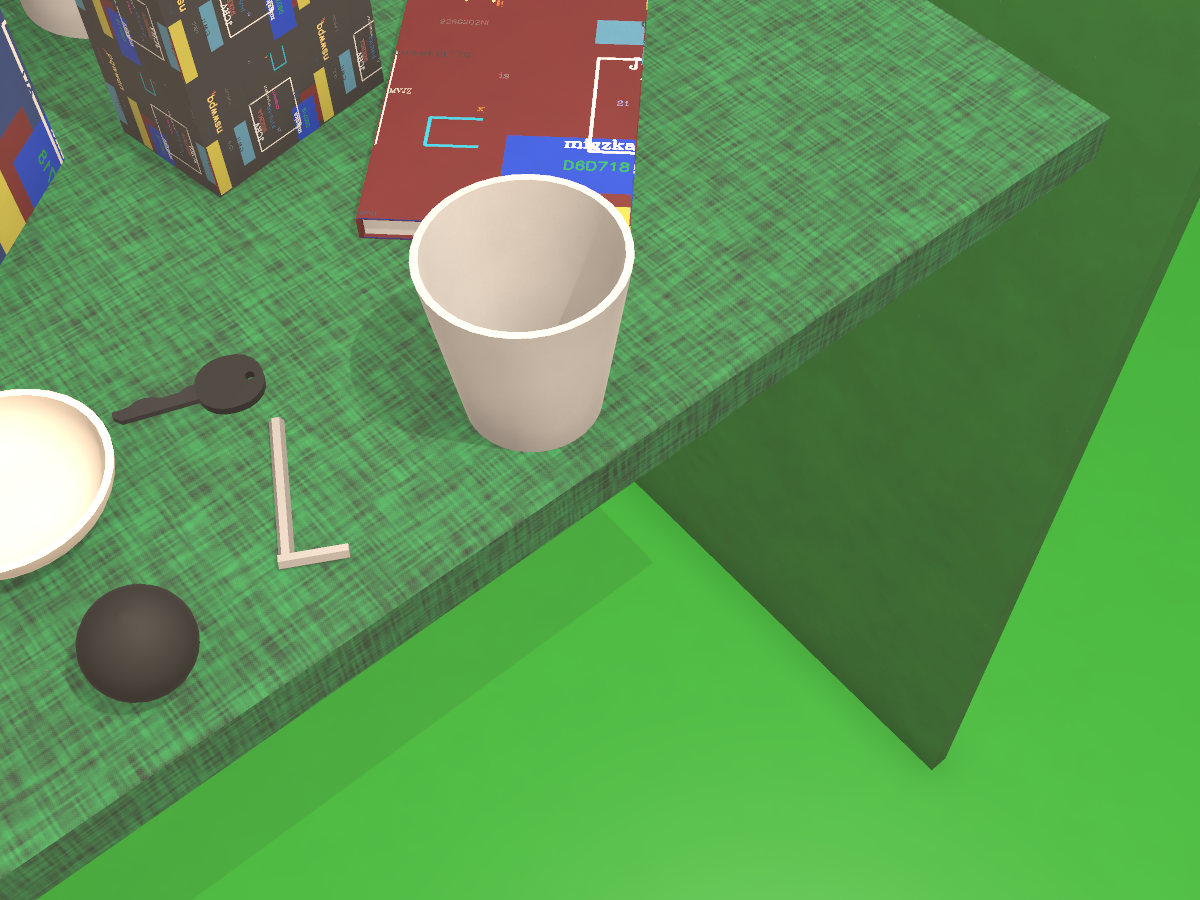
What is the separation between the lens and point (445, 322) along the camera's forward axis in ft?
1.572

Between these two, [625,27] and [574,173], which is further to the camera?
[625,27]

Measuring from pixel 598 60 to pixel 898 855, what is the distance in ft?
3.089

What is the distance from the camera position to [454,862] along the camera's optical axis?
1.355 meters

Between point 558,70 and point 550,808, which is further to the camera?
point 550,808

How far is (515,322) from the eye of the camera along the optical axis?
56.3 cm

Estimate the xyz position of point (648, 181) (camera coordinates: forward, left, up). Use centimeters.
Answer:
(63.1, -2.2, 12.0)

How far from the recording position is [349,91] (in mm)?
657

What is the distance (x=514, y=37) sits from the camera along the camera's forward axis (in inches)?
26.44

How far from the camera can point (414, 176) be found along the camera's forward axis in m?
0.617

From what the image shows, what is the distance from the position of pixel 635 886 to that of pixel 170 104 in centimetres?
95.3

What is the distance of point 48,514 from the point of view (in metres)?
0.526

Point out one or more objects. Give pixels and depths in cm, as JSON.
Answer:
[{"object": "hex key", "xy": [285, 511], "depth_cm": 52.4}]

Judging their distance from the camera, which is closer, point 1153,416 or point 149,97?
point 149,97

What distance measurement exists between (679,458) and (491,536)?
0.963 metres

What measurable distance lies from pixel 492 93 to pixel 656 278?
0.419 ft

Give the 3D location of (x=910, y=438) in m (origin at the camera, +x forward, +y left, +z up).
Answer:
(1.111, -0.244, 0.009)

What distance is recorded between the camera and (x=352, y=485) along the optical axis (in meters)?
0.537
